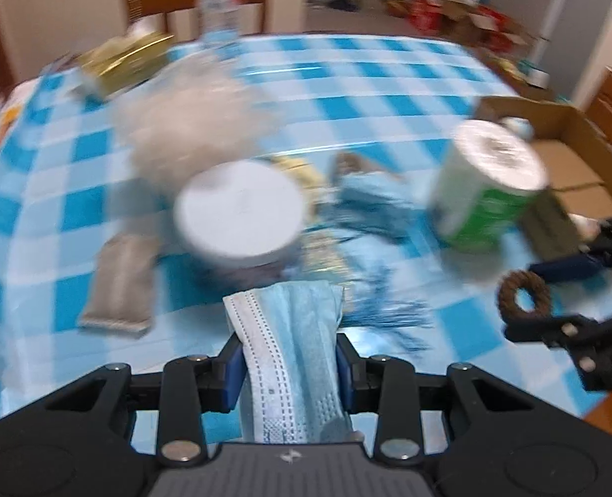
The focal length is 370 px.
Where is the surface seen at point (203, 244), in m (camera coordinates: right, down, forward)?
(-0.069, -0.003, 0.245)

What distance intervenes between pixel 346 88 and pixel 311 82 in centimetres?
5.2

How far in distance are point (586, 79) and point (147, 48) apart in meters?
1.996

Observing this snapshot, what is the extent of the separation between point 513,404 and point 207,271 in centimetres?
24.3

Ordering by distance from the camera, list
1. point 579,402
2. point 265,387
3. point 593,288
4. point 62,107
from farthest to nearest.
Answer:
1. point 62,107
2. point 593,288
3. point 579,402
4. point 265,387

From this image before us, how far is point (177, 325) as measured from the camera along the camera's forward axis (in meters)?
0.279

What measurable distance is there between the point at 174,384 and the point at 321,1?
365.2 centimetres

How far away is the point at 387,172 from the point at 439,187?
7.5cm

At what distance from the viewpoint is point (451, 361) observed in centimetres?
28.6

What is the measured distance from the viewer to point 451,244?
355mm

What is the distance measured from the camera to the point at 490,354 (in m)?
0.292

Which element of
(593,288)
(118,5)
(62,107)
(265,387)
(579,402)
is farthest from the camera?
(118,5)

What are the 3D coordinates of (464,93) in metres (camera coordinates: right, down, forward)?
(0.279, -0.271, 0.569)

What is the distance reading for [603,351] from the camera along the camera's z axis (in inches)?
5.05

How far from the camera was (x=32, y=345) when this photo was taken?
24.4cm

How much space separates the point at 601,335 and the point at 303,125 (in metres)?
0.396

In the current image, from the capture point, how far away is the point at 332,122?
458 millimetres

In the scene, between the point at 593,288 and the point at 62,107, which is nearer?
the point at 593,288

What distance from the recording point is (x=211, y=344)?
273mm

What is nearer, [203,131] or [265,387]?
[265,387]

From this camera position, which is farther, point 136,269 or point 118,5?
point 118,5

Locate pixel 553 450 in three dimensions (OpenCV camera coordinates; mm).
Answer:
(46, 36, 49)

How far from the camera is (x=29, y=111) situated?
0.402 meters
